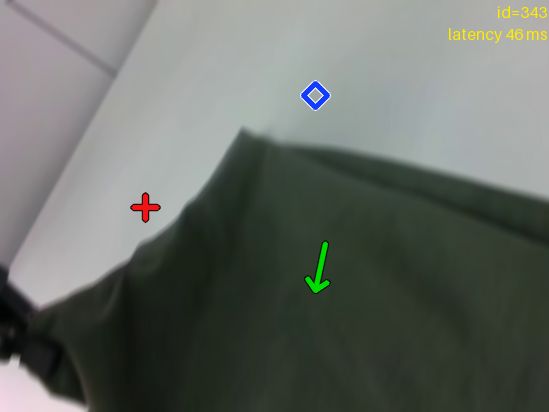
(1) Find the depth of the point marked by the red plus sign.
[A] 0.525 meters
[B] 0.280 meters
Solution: A
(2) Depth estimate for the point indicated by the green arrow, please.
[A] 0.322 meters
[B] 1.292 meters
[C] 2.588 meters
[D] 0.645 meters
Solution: A
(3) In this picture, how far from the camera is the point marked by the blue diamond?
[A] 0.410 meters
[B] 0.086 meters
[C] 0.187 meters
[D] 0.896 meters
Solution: A
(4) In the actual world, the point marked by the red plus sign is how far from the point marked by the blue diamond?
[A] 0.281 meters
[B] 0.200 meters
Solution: B
